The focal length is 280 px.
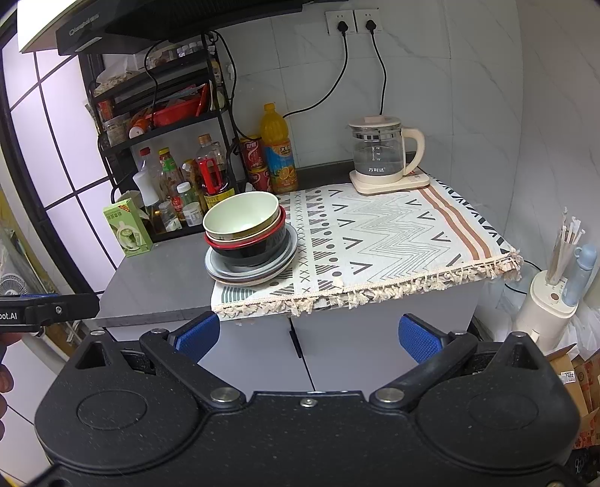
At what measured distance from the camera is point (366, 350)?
2.266 ft

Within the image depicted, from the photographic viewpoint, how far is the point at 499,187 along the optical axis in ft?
3.40

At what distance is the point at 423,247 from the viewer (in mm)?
556

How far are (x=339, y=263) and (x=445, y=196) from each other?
1.295 feet

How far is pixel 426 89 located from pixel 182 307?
98.2cm

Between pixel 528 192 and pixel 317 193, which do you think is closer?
pixel 317 193

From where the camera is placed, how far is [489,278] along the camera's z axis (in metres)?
0.51

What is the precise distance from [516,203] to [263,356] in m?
1.27

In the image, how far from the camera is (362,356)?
704 mm

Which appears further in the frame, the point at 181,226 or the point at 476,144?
the point at 476,144

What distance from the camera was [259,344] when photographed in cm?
62.5

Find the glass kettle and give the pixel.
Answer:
(382, 157)

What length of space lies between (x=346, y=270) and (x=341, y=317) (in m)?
0.12

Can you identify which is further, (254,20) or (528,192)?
(528,192)

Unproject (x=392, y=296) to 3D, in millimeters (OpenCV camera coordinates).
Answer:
(160, 94, 510)

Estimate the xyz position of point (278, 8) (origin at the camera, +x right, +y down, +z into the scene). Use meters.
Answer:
(-0.081, -0.654, 0.550)

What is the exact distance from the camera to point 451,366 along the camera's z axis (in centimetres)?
6.6

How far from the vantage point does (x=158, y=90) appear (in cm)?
67.0
